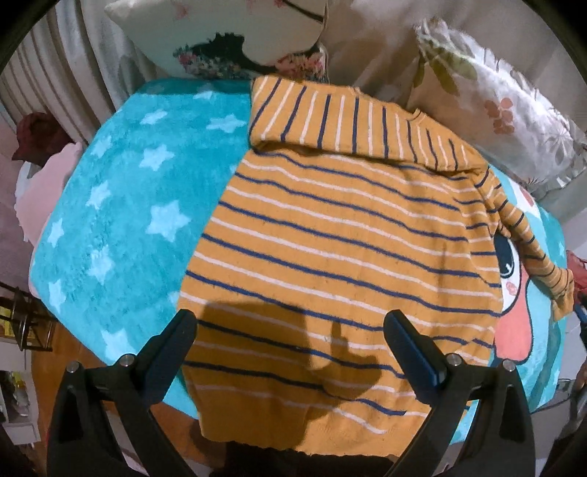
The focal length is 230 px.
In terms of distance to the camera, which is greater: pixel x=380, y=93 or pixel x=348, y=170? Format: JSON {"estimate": "pixel x=380, y=93"}
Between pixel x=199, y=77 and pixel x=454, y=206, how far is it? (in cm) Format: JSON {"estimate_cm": 48.1}
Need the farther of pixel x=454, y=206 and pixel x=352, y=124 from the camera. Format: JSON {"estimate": "pixel x=352, y=124"}
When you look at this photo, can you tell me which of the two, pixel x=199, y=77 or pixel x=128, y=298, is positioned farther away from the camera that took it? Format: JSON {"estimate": "pixel x=199, y=77"}
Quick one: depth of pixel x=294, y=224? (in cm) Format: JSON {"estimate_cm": 23.3}
